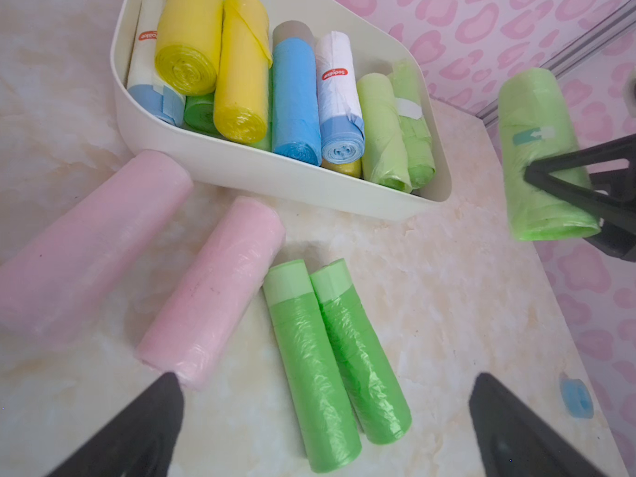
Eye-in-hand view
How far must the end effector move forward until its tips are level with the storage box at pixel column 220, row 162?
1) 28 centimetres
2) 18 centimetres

2

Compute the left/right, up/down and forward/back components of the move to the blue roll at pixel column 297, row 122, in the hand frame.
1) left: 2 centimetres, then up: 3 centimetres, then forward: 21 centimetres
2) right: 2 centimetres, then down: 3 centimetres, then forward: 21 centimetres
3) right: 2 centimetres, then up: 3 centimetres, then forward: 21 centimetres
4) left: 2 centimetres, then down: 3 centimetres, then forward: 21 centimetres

1

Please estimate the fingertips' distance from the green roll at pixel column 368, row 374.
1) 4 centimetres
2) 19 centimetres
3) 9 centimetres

2

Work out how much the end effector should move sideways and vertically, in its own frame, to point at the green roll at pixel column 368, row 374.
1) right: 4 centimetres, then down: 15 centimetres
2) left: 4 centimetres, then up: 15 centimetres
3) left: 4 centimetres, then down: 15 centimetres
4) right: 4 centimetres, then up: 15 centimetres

1

